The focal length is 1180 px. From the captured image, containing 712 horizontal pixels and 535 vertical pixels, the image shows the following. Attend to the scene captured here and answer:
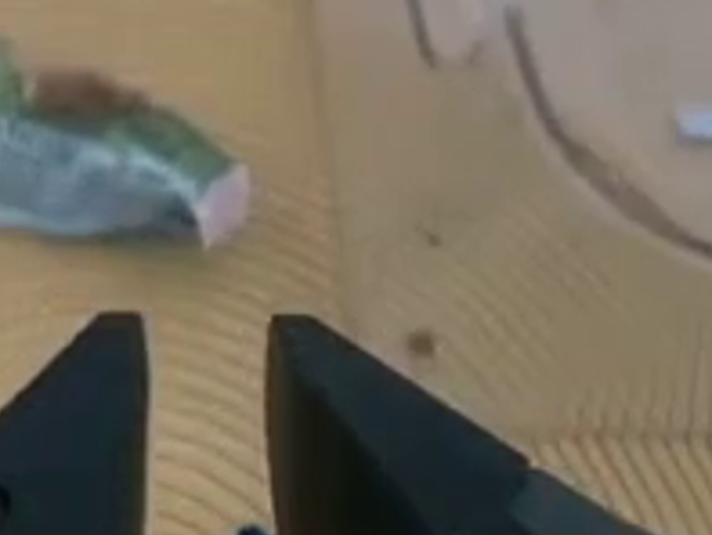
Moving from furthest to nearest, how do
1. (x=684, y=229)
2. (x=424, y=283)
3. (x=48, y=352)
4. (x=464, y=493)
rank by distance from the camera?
(x=684, y=229)
(x=424, y=283)
(x=48, y=352)
(x=464, y=493)

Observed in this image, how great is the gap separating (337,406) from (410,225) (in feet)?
0.684

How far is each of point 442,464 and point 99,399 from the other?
0.079 feet

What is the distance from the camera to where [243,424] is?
0.844 feet

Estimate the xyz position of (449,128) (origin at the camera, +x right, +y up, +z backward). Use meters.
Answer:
(0.023, 0.037, -0.317)

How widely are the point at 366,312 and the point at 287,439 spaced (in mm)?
179

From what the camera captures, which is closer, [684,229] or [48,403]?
[48,403]

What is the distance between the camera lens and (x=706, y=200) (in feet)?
1.093

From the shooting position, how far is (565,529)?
0.239 ft

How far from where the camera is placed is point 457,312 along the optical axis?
0.290 meters

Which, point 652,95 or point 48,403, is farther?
point 652,95

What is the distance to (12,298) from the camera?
252 millimetres

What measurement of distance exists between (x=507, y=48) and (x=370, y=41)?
40mm

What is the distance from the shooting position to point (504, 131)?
1.057 feet

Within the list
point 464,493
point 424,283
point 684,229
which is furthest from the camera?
point 684,229

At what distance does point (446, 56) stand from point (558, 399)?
9.9 centimetres

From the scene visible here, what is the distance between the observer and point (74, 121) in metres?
0.250

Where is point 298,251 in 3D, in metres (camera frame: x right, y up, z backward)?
(-0.015, 0.004, -0.283)

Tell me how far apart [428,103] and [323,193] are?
0.146 ft

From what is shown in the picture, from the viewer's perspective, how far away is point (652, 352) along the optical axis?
0.996 ft

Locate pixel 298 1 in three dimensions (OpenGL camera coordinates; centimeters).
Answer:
(-1.6, 7.3, -32.1)

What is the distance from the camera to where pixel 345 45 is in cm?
31.9
